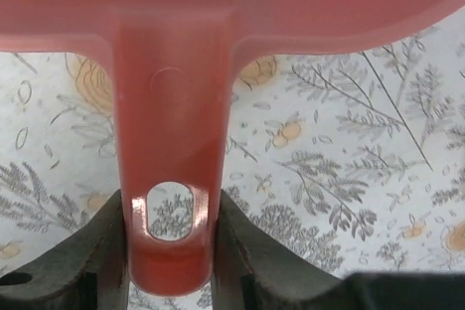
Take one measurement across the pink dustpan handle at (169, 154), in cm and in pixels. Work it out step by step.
True span ≈ 2.5 cm
Opposite edges: (119, 157), (224, 151)
Apparent span = √((224 - 119)² + (157 - 151)²) = 105 px
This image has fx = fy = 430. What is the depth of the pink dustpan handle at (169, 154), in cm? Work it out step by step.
Depth = focal length · true span / apparent span = 430 · 2.5 / 105 = 10.2 cm
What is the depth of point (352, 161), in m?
0.239
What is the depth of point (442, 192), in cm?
27.1
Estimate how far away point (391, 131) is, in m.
0.230
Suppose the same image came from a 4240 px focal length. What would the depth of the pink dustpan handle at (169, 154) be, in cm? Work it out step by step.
Depth = focal length · true span / apparent span = 4240 · 2.5 / 105 = 101.0 cm
